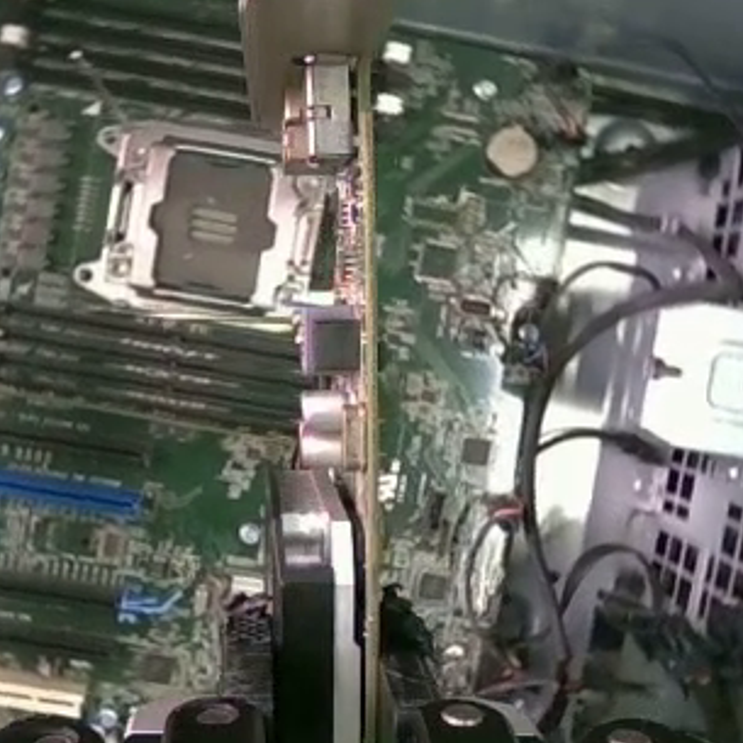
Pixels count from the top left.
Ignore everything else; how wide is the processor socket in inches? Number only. 3.3
